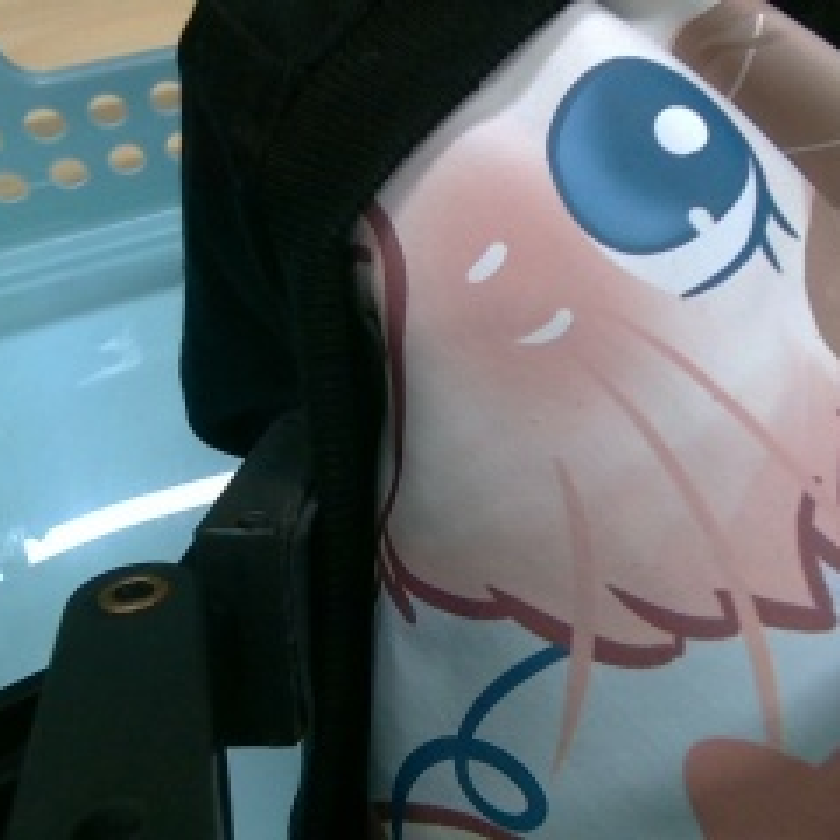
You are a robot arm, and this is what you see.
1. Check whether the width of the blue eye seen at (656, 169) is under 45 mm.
Yep.
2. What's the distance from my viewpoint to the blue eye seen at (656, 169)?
Around 6.2 cm.
